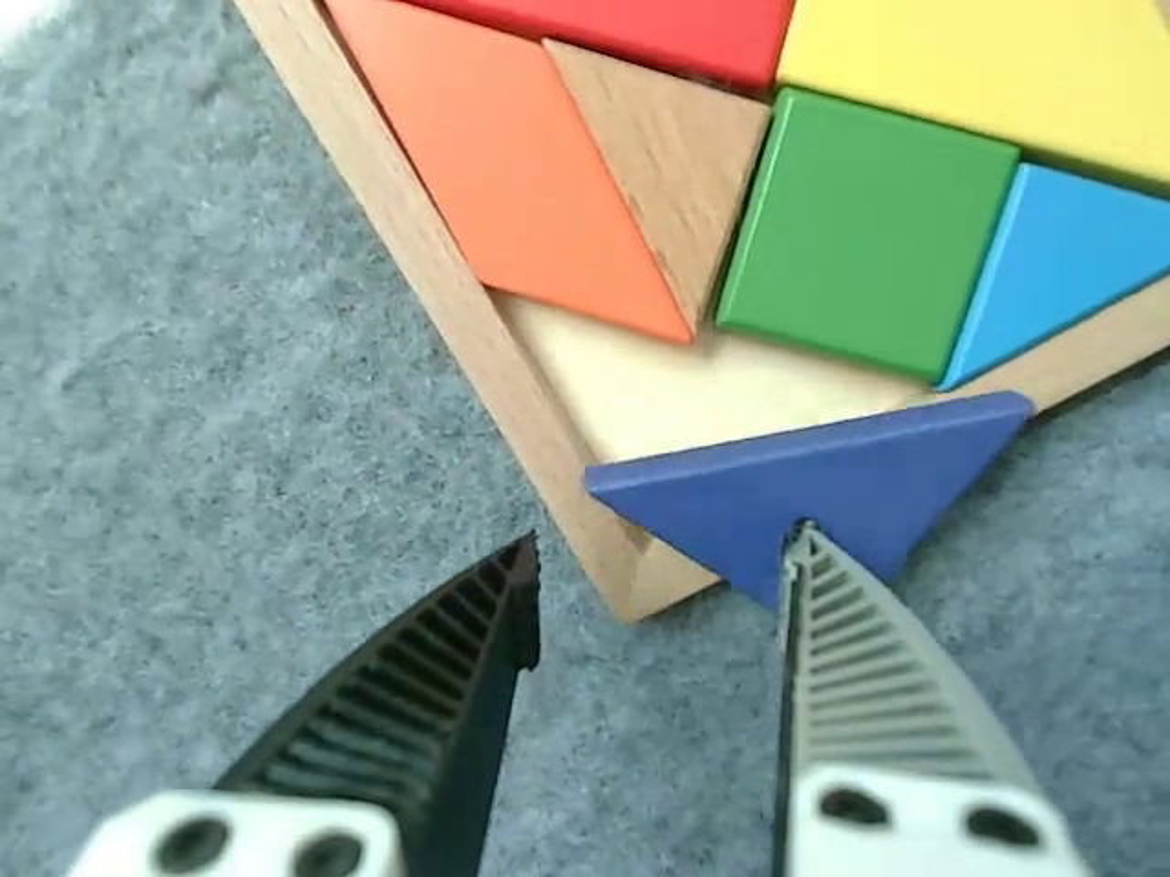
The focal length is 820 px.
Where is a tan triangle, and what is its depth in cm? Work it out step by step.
Pixel: (677, 137)
Opposite edges: (618, 184), (769, 106)
Apparent size = sqrt((769 - 618)^2 + (184 - 106)^2) = 170 px
Real size ≈ 2.3 cm
Depth = focal length * real size / apparent size = 820 * 2.3 / 170 = 11.1 cm
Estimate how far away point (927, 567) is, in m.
0.134
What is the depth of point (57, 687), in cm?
14.8
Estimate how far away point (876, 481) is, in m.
0.118
